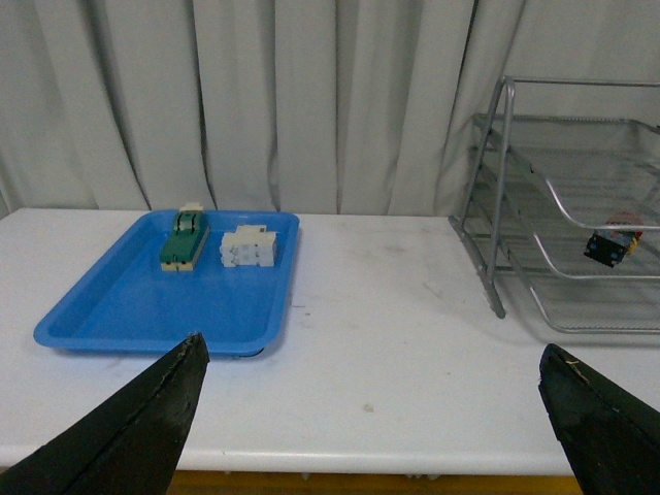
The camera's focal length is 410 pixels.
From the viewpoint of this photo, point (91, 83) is 61.4 cm away.
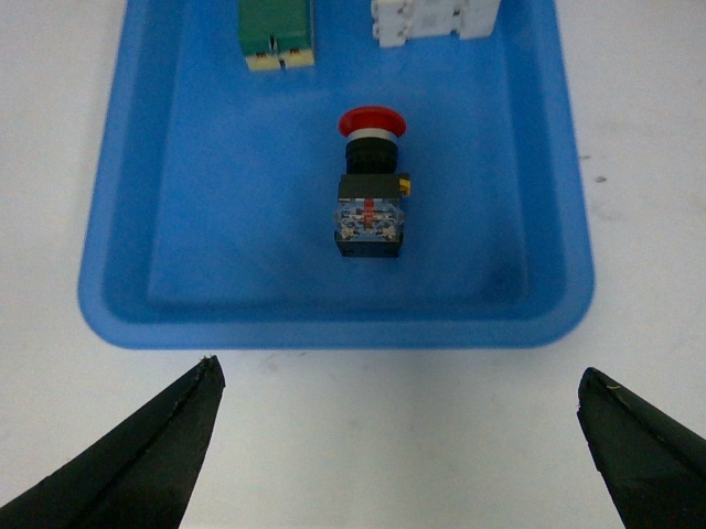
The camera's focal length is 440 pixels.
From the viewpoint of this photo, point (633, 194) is 25.3 cm away.
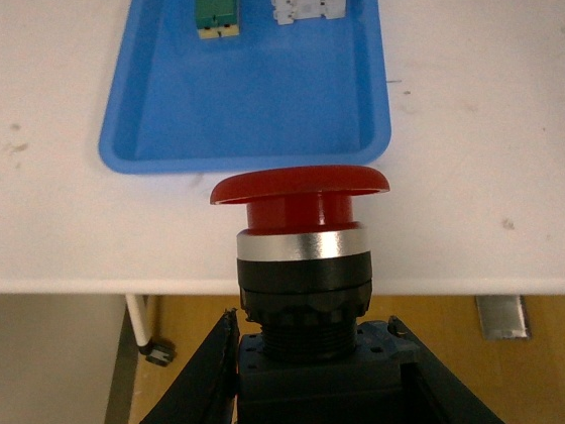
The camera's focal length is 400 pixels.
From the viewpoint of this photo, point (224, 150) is 38.9 cm away.
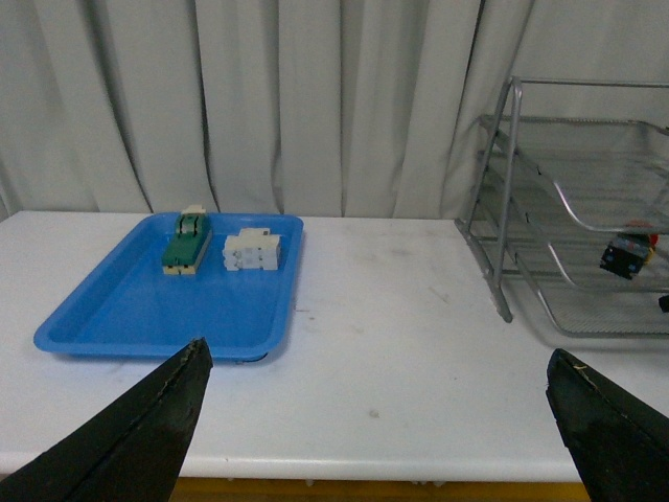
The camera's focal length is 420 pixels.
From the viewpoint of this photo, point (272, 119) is 64.1 cm away.
